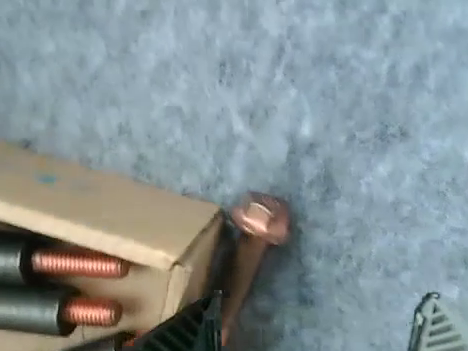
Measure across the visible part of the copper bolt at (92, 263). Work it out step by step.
Physical size: about 3.2 cm
Endpoints: (31, 260), (129, 265)
Size in the image = sqrt((129 - 31)^2 + (265 - 260)^2) = 98 px
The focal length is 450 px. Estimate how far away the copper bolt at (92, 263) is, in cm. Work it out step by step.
Distance = focal length * physical size / size in the image = 450 * 3.2 / 98 = 14.7 cm
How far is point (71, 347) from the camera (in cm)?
17.2
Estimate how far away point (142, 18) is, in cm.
13.8
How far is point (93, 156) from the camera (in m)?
0.152
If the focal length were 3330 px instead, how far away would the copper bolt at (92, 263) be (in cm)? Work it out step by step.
Distance = focal length * physical size / size in the image = 3330 * 3.2 / 98 = 108.7 cm
